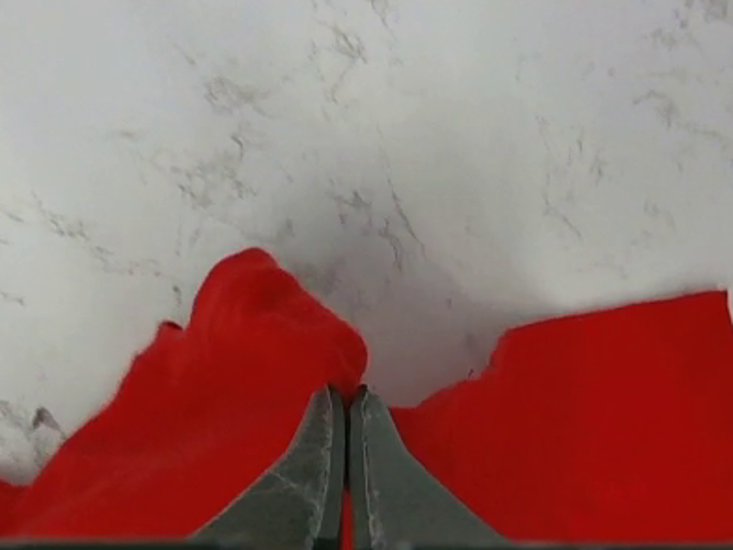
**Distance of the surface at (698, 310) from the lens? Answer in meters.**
0.325

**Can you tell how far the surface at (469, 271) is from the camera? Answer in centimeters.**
34.2

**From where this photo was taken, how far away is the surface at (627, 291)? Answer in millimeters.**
331

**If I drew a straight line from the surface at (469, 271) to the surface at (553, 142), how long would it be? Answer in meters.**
0.071

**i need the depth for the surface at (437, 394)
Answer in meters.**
0.336

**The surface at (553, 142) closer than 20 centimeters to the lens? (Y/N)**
N.

